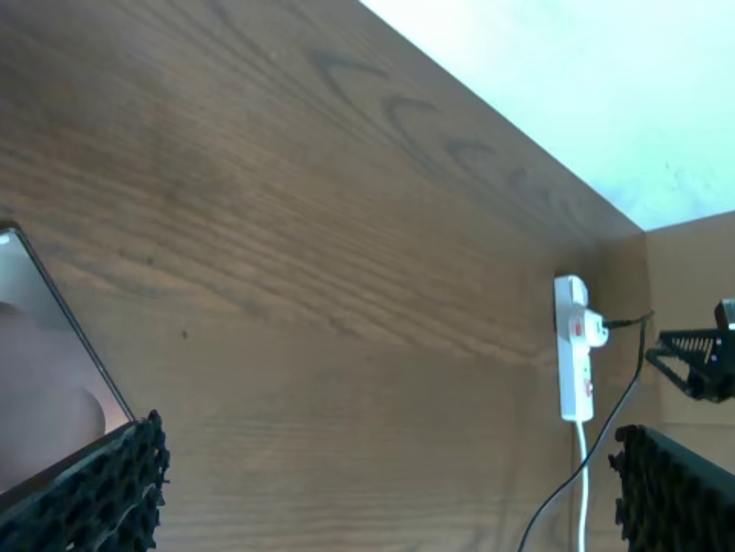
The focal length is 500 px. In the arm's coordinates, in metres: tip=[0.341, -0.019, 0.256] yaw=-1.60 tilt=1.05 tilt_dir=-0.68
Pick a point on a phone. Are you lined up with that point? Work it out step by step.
Phone: at (19, 400)
Spot straight below the gripper: (48, 435)
Gap right in the picture ≈ -0.017 m
Gap up in the picture ≈ 0.018 m
Picture right, in the arm's axes = (cos(yaw), sin(yaw)) = (cos(-1.60), sin(-1.60)) = (-0.029, -1.000)
Picture up, in the arm's axes = (-sin(yaw), cos(yaw)) = (1.000, -0.029)
Move = gap right × picture right + gap up × picture up = -0.017 × (-0.029, -1.000) + 0.018 × (1.000, -0.029) = (0.018, 0.016) m
Target = tip + move = (0.341, -0.019) + (0.018, 0.016) = (0.359, -0.003) m
Length of the move = √(0.018² + 0.016²) = 0.024 m
Lined up (within 0.02 m)? 0.024 ≥ 0.02, so no
